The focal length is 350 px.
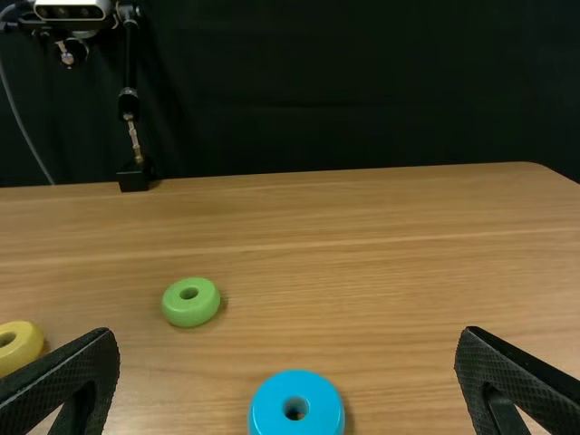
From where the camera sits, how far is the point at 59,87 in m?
0.647

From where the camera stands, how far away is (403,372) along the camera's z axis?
266mm

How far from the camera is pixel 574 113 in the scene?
0.673 m

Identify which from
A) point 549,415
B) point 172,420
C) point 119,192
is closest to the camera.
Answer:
point 549,415

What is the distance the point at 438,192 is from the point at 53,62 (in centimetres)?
69.9

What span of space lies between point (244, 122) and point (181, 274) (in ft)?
1.316

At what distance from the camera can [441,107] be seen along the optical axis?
2.209 ft

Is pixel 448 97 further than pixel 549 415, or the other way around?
pixel 448 97

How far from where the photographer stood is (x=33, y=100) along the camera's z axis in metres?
0.659

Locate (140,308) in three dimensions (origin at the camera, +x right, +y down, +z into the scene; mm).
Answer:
(-139, 87, 339)

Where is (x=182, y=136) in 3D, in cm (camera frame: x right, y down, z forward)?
(-20.5, -16.8, 71.1)

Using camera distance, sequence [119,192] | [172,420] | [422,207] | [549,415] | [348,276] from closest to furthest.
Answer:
1. [549,415]
2. [172,420]
3. [348,276]
4. [422,207]
5. [119,192]

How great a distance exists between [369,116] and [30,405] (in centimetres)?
69.6

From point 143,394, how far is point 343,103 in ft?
1.924

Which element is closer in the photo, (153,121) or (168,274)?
(168,274)

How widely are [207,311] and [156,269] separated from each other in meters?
0.112

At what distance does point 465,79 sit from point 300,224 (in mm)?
451

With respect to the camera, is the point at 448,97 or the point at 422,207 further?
the point at 448,97

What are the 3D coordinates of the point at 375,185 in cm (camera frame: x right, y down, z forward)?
(14.7, -5.4, 56.5)

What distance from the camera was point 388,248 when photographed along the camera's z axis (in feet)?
1.347

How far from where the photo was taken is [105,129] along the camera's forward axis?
26.94 inches

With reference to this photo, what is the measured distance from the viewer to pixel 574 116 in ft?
2.216

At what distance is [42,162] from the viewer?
2.355ft
